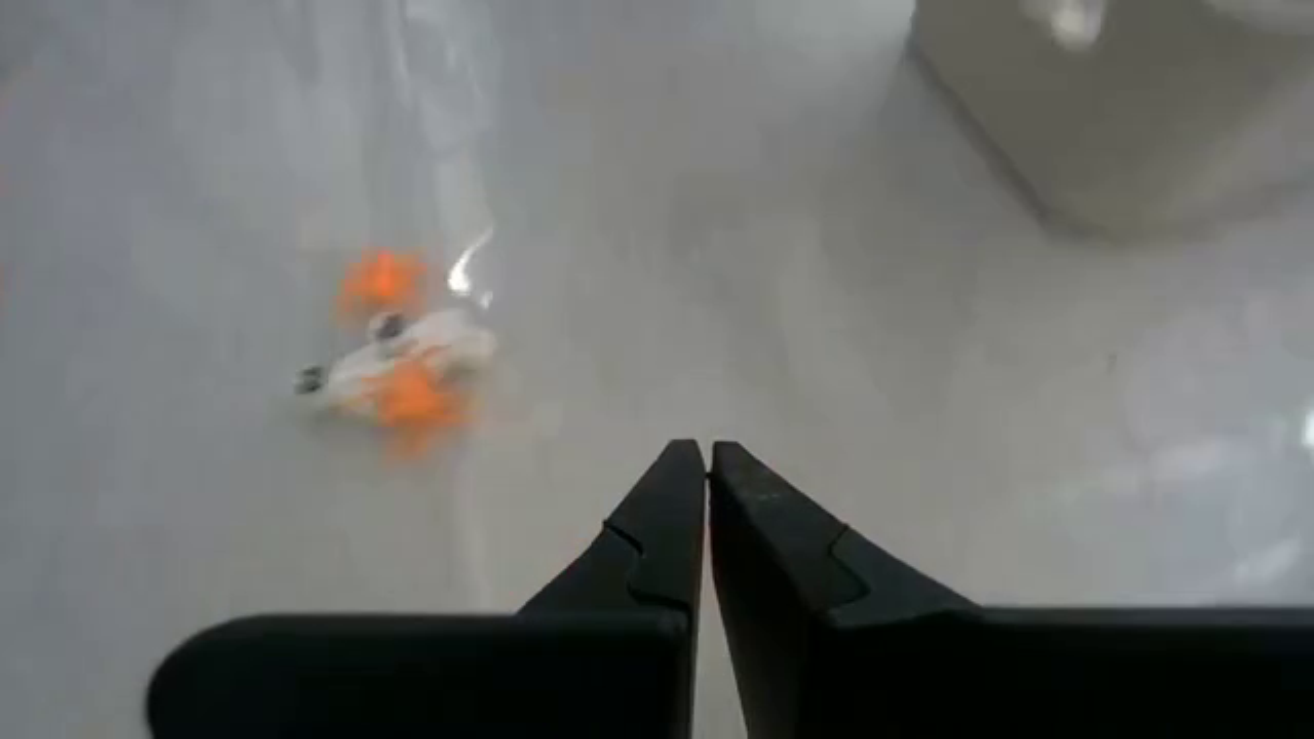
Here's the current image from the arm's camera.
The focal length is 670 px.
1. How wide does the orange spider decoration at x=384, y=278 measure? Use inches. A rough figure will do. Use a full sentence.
In reality, the orange spider decoration at x=384, y=278 is 1 inch wide.
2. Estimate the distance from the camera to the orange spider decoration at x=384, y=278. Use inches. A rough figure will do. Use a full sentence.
The photo places the orange spider decoration at x=384, y=278 at a depth of 8 inches.
